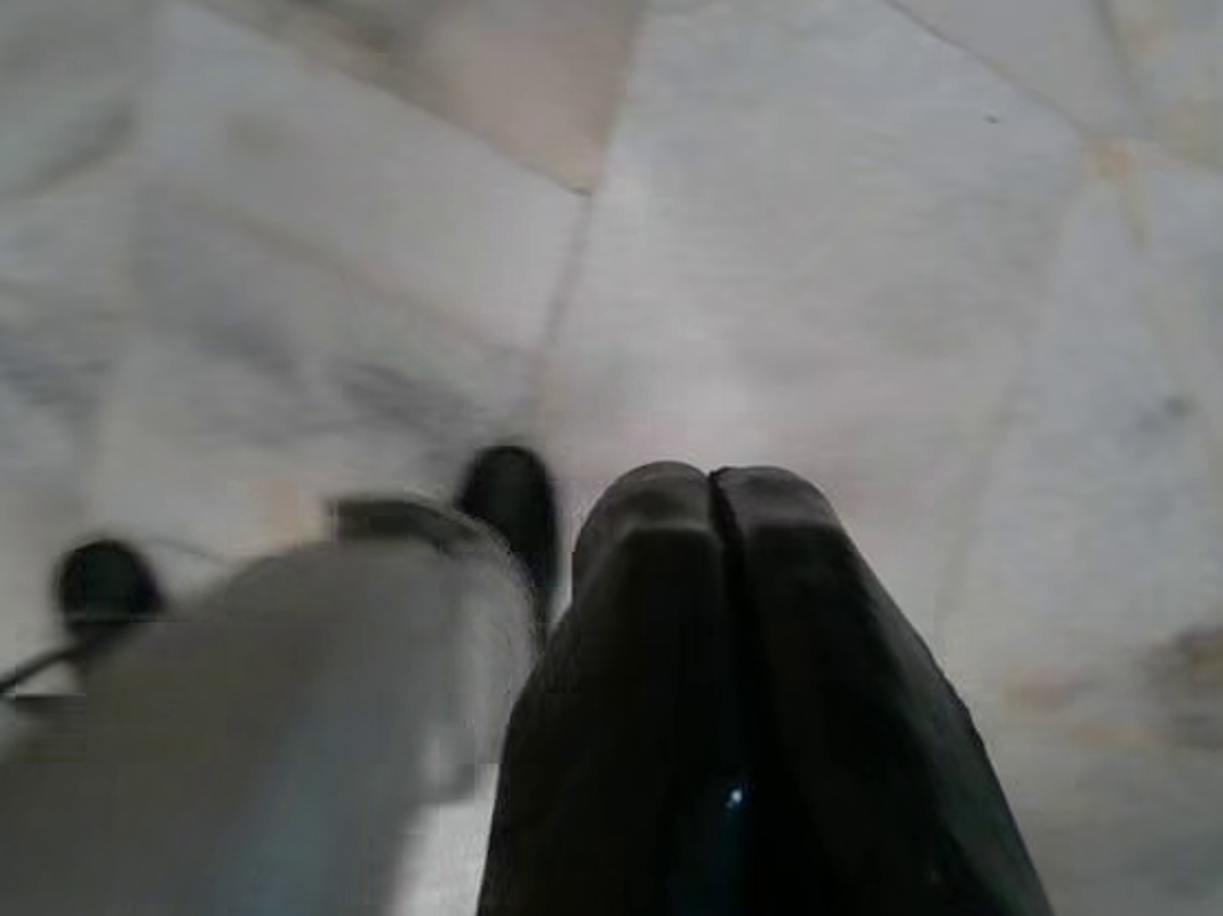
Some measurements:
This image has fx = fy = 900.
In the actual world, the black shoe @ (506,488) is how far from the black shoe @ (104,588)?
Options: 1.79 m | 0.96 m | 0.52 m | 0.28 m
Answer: 0.28 m
